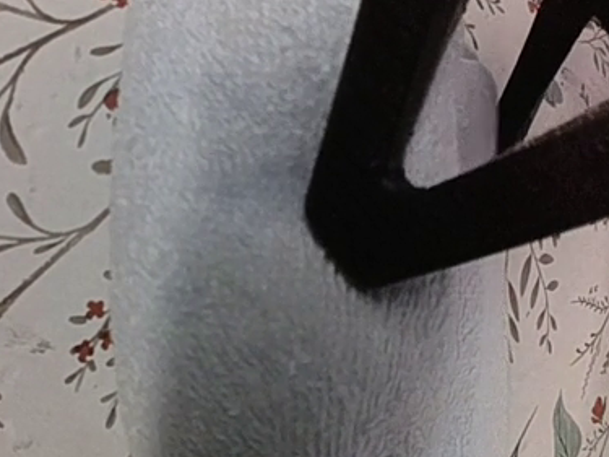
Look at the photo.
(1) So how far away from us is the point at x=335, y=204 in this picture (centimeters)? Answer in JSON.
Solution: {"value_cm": 7.9}
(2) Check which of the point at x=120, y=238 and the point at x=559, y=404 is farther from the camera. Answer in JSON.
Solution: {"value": "point at x=559, y=404"}
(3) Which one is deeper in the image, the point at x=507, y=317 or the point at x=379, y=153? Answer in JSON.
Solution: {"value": "point at x=507, y=317"}
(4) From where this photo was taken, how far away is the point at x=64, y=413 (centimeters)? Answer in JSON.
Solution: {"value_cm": 9.7}
